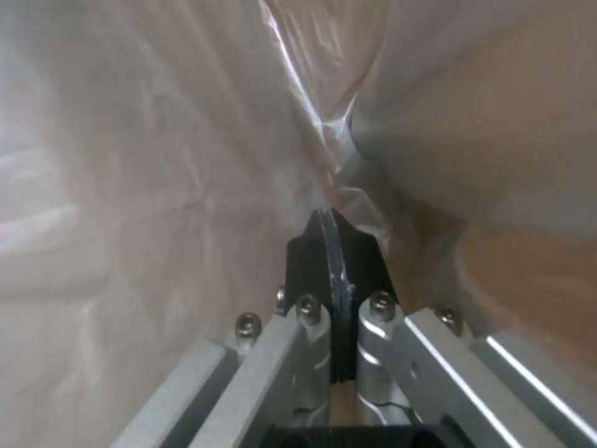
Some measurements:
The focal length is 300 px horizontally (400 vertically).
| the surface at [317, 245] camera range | 12 cm |
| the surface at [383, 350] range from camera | 9 cm |
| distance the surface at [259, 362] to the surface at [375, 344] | 4 cm |
